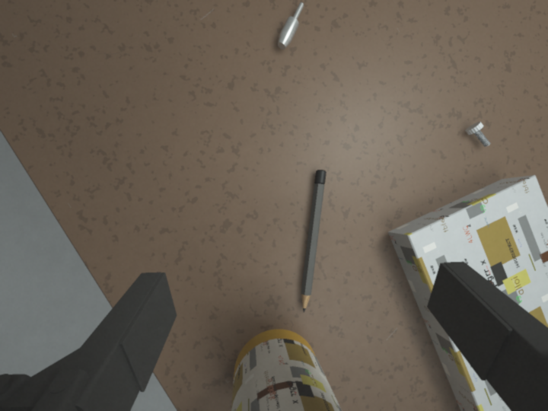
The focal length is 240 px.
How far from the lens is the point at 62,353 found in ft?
2.44

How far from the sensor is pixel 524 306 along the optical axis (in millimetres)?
196

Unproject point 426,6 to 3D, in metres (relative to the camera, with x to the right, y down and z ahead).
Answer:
(0.139, -0.182, 0.222)

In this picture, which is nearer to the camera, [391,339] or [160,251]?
[160,251]

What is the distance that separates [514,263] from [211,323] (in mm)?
248

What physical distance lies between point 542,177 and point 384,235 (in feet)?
0.56

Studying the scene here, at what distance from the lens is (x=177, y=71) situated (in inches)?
7.68

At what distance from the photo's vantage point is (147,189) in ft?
0.62

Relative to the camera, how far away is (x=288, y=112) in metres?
0.20

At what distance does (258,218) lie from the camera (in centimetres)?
20.0

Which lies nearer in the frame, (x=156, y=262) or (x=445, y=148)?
(x=156, y=262)

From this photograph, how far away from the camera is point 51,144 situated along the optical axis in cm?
18.3

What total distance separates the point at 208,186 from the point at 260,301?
0.10 meters

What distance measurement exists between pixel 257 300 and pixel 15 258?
37.01 inches

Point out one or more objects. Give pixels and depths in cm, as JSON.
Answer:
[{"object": "bolt", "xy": [478, 133], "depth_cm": 21.7}, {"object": "plug", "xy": [289, 29], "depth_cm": 19.5}, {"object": "pencil", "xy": [313, 237], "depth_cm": 19.7}, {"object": "box", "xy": [492, 246], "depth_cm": 19.4}]

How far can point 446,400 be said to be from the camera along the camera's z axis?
0.22 m

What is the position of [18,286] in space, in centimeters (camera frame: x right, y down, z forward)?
(-77.2, 24.5, 73.4)

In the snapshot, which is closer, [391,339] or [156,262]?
[156,262]
